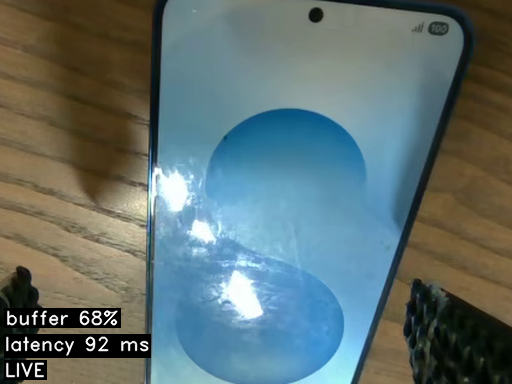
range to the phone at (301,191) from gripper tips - 4cm
